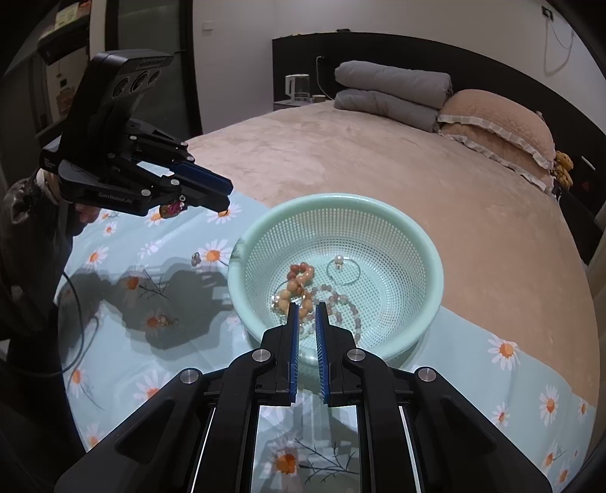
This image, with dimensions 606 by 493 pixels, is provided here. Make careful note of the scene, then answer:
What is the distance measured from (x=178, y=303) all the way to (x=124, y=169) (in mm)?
191

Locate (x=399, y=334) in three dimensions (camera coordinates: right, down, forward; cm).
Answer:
(7.4, 6.2, 15.9)

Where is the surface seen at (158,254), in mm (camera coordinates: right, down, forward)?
(-225, 3, 315)

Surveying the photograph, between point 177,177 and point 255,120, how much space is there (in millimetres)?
935

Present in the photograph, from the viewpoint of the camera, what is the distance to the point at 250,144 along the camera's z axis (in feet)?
2.165

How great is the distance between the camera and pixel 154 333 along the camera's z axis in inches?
9.16

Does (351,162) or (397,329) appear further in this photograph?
(351,162)

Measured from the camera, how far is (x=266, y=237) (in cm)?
26.6

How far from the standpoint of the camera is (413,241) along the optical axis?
0.237m

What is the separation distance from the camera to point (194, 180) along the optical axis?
180mm

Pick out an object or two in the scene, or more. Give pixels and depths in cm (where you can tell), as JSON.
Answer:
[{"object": "pearl ring", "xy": [343, 266]}, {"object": "mint green basket", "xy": [424, 235], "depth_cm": 22.5}, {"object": "silver charm", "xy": [196, 259], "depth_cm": 31.2}, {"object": "gold keyring charm", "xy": [166, 321]}]

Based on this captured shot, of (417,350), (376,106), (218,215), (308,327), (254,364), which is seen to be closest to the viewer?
(254,364)

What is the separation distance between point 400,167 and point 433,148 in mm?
343

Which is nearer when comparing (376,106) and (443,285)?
(443,285)

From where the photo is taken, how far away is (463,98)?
2.533 feet

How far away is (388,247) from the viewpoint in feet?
0.911

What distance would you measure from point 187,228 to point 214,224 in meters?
0.049

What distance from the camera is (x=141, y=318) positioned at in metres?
0.244
